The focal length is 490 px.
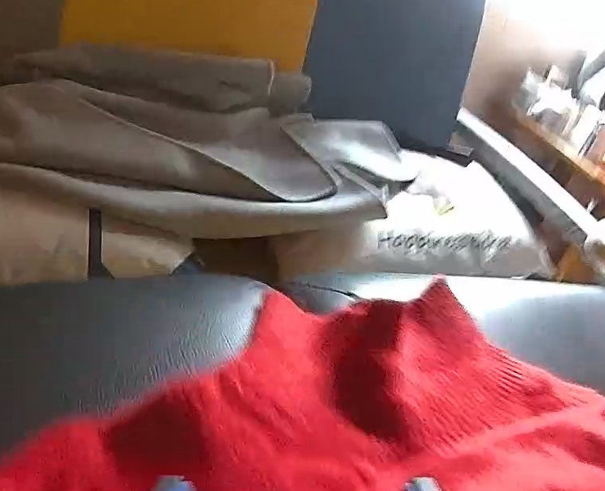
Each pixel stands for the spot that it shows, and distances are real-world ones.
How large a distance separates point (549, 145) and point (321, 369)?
1179 millimetres

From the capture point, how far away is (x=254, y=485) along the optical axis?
0.553 ft

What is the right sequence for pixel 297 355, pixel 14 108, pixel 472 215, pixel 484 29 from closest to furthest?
1. pixel 297 355
2. pixel 14 108
3. pixel 472 215
4. pixel 484 29

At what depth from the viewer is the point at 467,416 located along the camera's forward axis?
235 millimetres

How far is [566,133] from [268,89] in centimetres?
95.6

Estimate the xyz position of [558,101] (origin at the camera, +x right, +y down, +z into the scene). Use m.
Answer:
(0.700, -0.436, 1.190)

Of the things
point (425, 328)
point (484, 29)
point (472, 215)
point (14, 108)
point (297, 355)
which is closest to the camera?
point (297, 355)

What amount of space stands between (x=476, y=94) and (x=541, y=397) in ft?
3.852

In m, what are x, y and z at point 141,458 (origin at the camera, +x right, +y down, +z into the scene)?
(-0.061, 0.078, 0.162)

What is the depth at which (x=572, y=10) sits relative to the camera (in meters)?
1.201

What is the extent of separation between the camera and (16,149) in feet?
1.452

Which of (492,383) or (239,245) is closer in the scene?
(492,383)

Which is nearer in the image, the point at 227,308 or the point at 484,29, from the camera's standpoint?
the point at 227,308

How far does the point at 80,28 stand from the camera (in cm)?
58.6

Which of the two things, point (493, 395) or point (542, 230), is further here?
point (542, 230)

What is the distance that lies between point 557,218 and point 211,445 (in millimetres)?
774

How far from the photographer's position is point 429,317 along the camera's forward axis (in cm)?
28.7

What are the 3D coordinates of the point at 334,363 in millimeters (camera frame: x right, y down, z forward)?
(16, 57, 231)

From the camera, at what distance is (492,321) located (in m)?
0.367

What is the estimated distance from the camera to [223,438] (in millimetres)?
179

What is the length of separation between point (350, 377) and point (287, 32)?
63.8 centimetres

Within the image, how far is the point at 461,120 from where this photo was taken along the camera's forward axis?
0.963m

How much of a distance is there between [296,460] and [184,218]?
357 mm
